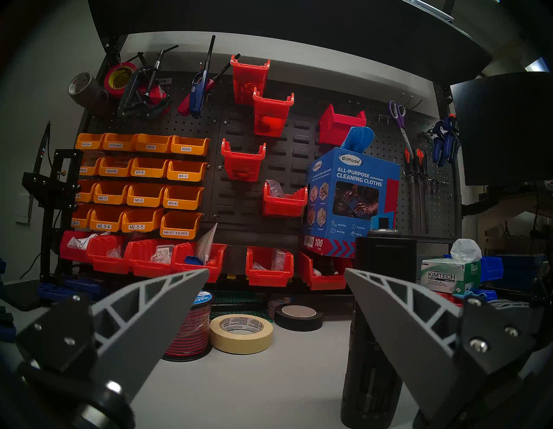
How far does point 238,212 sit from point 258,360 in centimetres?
41.3

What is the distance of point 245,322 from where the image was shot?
1.324 feet

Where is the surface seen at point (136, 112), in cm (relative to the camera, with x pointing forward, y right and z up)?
(48.5, -35.8, 26.4)

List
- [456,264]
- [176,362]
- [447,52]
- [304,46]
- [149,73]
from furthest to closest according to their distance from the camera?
1. [304,46]
2. [447,52]
3. [149,73]
4. [456,264]
5. [176,362]

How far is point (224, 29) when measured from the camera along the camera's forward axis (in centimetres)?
65.1

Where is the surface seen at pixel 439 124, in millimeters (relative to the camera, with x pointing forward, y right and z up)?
(707, 629, 348)

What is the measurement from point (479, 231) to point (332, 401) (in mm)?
1161

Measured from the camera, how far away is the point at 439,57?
0.63m

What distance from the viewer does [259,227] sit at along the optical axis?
640 mm

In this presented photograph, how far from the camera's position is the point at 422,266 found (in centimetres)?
51.8

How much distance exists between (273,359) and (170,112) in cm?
72.8

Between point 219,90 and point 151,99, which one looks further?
point 219,90

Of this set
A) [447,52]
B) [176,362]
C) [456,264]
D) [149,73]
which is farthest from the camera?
[447,52]

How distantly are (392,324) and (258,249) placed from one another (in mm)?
518

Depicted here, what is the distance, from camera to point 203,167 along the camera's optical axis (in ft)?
1.85

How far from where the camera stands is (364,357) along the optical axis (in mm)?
177

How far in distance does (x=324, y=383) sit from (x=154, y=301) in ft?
0.94

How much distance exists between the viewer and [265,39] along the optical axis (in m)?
0.81

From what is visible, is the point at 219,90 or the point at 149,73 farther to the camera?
the point at 219,90

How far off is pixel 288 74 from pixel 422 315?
3.158 feet

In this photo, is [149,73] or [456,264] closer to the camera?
[456,264]

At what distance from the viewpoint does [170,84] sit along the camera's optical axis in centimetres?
64.3

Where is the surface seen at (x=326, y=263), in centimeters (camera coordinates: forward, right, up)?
(50.3, 12.3, -11.7)
